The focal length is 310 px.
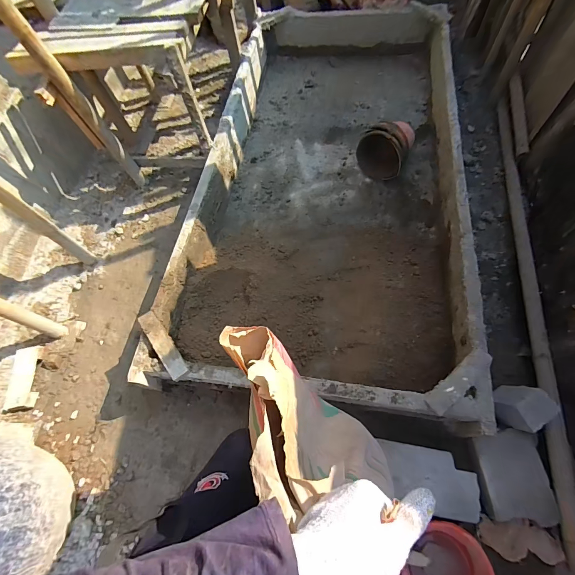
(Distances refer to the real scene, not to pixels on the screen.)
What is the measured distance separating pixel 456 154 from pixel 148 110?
190.7cm

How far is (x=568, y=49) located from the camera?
141.3cm

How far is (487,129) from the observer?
74.52 inches

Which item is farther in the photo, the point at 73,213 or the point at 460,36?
the point at 460,36

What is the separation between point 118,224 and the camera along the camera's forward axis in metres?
1.681

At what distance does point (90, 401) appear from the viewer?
4.312 feet

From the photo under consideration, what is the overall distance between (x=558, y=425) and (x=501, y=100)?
1.778 metres

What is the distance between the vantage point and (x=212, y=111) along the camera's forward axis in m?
2.111

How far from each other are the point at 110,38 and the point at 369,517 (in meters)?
1.777

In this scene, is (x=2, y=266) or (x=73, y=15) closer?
(x=73, y=15)

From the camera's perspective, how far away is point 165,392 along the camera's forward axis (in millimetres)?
1279

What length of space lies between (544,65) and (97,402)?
2610 millimetres

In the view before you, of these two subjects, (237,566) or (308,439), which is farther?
(308,439)

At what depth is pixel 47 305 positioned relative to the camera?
1.489m

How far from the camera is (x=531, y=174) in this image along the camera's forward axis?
1.536m

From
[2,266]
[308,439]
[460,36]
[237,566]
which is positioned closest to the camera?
[237,566]

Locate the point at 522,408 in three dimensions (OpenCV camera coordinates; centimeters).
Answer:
(79.6, 41.0, 102.9)

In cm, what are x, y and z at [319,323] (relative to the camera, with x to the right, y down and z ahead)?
(13.9, 15.9, 134.5)

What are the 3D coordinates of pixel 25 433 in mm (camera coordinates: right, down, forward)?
(-1082, 604, 1285)

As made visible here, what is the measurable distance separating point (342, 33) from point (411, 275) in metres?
1.904

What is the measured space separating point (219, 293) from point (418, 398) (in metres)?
0.877

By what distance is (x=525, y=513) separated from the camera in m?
0.947

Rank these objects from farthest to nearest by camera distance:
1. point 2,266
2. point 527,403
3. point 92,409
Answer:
1. point 2,266
2. point 92,409
3. point 527,403
